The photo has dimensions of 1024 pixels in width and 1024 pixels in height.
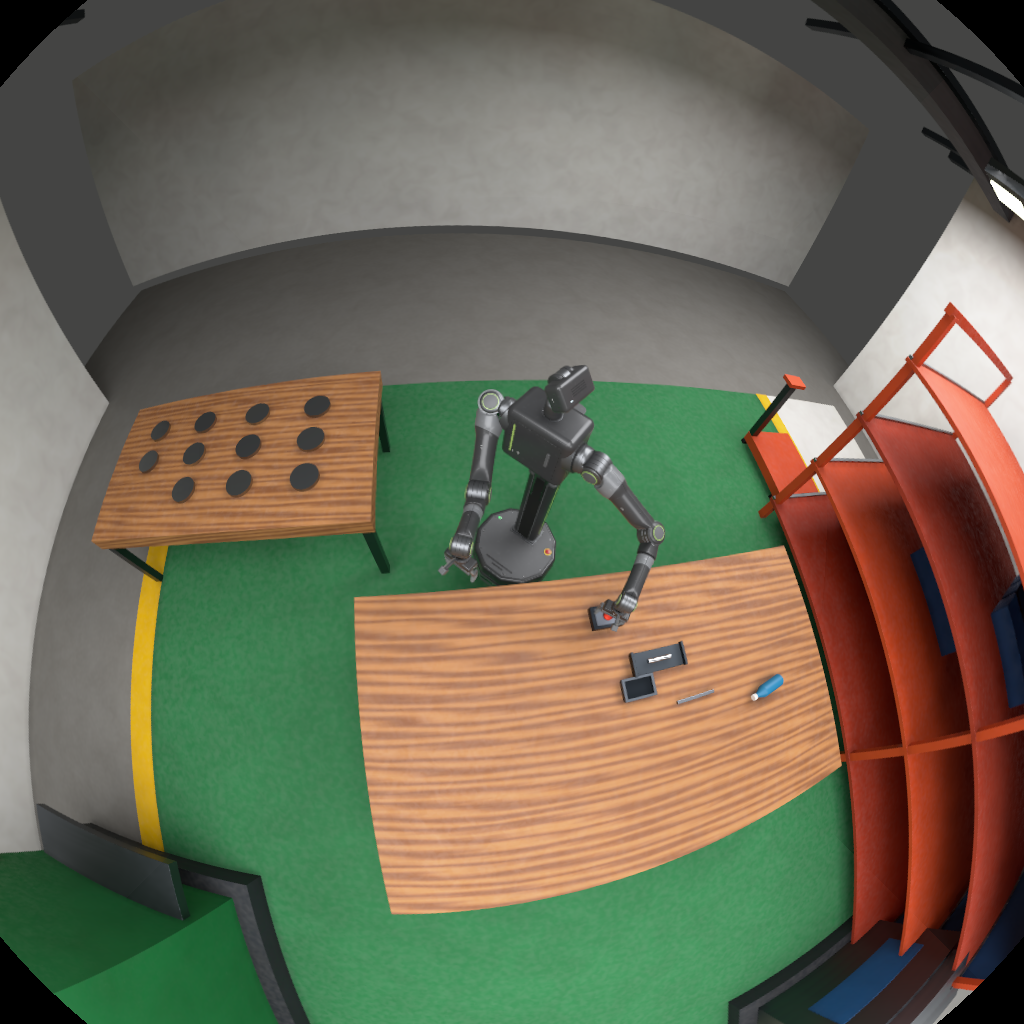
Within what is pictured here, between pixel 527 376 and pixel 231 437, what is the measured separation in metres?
2.608

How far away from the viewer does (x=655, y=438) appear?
3.449m

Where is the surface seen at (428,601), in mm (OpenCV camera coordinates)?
(-344, 369, 1603)

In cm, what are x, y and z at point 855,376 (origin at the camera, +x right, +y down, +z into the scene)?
(524.4, -206.9, 428.6)

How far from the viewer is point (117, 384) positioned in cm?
309.7

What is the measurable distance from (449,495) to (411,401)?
40.06 inches

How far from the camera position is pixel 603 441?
131.46 inches

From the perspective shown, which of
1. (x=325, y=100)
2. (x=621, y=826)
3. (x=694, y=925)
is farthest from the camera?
(x=325, y=100)

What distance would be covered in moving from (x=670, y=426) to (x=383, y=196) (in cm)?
557.8

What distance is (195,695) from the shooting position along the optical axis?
74.69 inches

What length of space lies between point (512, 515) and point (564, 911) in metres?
2.639

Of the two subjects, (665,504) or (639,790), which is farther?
(665,504)

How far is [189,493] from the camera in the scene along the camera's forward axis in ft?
5.810

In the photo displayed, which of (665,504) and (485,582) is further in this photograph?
(665,504)

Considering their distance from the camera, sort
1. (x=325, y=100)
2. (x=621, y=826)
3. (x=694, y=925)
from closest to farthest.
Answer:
(x=621, y=826) → (x=694, y=925) → (x=325, y=100)

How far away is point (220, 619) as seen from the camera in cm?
218.8

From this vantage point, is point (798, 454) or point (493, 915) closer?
point (493, 915)

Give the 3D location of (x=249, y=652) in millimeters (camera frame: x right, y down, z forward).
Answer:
(-1721, 921, 2127)

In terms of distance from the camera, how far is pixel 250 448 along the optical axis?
1.964 metres

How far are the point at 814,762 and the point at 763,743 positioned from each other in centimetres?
41.8

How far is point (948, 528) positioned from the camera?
164.2 centimetres

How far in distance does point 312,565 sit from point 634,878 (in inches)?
118.11

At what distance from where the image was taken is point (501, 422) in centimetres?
147.4
